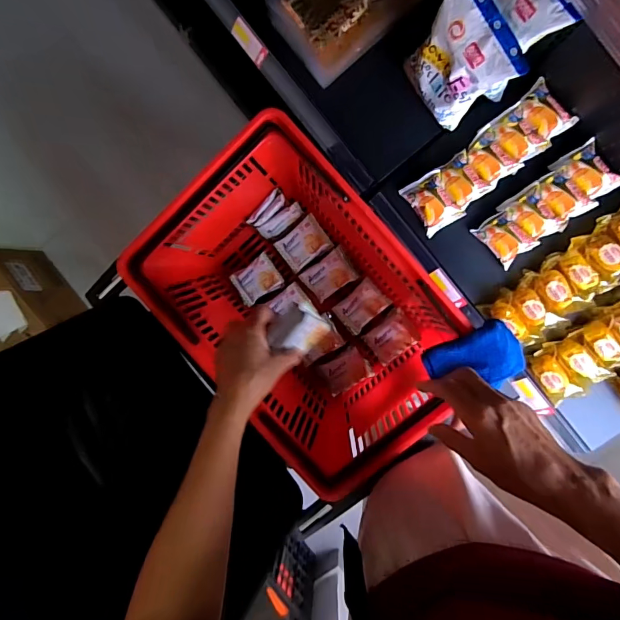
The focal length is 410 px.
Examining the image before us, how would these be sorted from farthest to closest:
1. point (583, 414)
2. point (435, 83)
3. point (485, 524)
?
point (583, 414) → point (435, 83) → point (485, 524)

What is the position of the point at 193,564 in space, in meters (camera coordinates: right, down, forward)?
(-0.104, 0.225, 0.365)

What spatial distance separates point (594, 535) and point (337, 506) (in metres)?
0.43

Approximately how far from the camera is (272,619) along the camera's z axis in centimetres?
113.0

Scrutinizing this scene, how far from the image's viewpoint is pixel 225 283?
32.78 inches

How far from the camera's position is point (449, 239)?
2.775 feet

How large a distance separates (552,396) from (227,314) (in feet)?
2.22

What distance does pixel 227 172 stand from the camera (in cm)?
60.3

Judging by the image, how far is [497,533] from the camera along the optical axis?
18.21 inches

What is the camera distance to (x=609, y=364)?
0.83 meters

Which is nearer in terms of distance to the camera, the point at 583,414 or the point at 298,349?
the point at 298,349

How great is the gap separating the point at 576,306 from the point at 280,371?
63.8 cm

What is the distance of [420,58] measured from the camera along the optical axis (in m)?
0.73

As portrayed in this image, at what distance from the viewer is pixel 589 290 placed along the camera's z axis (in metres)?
0.82

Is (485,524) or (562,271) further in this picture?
(562,271)

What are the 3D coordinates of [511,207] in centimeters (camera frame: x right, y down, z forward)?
(38.7, -19.7, 80.9)

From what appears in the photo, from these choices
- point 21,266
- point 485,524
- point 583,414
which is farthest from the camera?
point 21,266

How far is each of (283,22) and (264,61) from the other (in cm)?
10.4

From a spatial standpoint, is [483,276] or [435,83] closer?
[435,83]

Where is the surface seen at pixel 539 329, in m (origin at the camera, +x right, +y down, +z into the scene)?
(0.444, 0.038, 0.816)

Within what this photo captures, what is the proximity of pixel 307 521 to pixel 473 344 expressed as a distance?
40.1 centimetres

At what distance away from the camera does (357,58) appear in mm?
804

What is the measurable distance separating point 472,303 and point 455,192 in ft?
0.74
